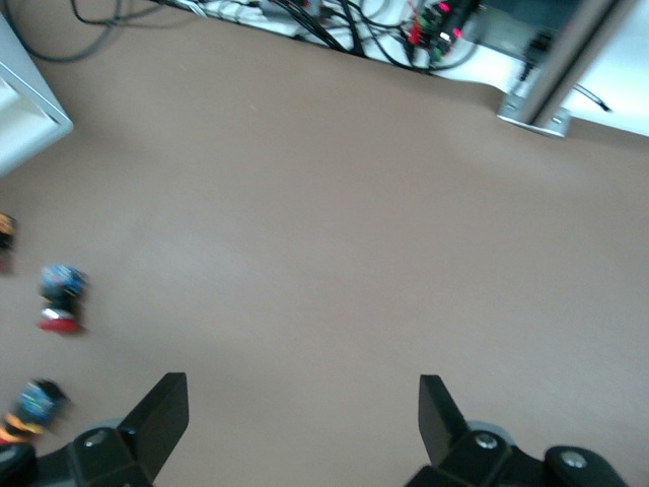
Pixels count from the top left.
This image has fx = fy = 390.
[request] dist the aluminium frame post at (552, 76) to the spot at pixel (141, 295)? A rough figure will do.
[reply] 541 millimetres
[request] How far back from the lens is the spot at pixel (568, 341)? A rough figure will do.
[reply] 427 millimetres
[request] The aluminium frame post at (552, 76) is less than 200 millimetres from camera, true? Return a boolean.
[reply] false
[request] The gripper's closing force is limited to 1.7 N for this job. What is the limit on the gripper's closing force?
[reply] 1.7 N
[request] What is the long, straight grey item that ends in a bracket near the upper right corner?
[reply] It is a metal post with a mounting bracket at its base.
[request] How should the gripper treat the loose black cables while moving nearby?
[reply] Avoid snagging or pulling them
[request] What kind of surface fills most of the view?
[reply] A plain beige, smooth surface
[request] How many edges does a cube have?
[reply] Twelve edges
